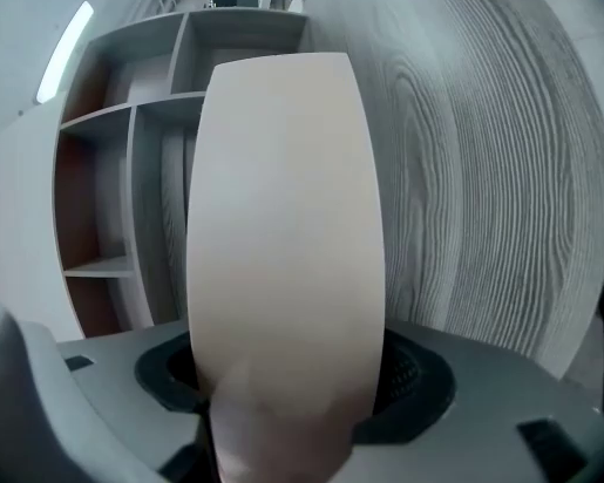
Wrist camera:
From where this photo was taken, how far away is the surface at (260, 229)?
~71mm
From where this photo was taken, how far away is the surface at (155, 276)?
~283mm
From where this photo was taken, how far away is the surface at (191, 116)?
~267mm
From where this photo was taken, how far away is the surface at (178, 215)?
~342mm
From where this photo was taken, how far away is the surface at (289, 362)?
~71mm
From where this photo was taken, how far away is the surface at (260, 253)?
~71mm
